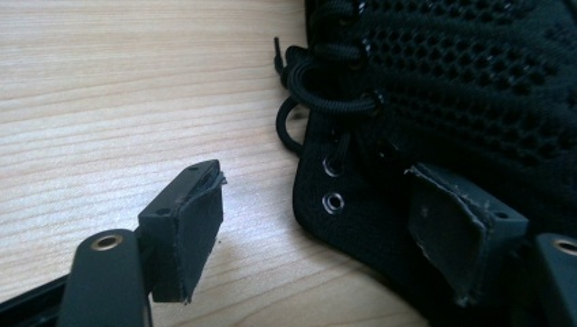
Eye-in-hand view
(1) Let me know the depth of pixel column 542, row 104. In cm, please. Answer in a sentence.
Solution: The estimated depth of pixel column 542, row 104 from the camera is 8 cm.
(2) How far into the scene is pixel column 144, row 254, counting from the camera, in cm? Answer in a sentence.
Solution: The z-distance from the camera to pixel column 144, row 254 is 7 cm.
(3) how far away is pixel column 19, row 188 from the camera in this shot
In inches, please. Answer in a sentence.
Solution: Pixel column 19, row 188 lies at roughly 5 in from the camera.
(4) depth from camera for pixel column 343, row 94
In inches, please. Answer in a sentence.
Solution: The distance from the camera to pixel column 343, row 94 is 5 in.
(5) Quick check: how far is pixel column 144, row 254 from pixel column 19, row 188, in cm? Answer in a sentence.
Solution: A straight line from pixel column 144, row 254 to pixel column 19, row 188 would be 10 cm long.
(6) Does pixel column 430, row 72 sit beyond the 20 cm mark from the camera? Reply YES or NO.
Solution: NO
